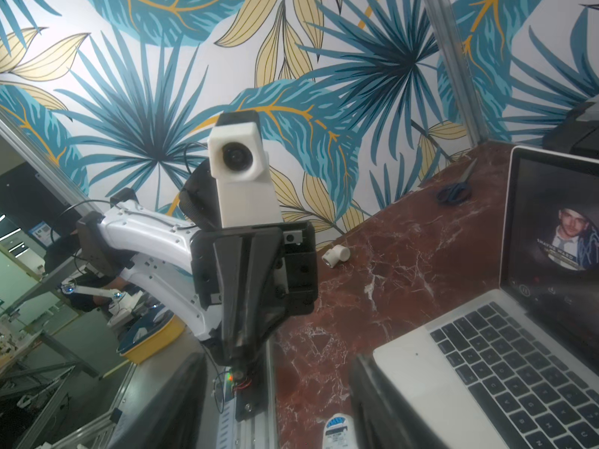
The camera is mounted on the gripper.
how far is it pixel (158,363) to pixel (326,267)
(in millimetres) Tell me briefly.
The distance separating pixel (158,363) and pixel (326,267) is roughly 618 millimetres.
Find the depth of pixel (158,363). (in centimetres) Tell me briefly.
Pixel (158,363) sits 78.0 centimetres from the camera.
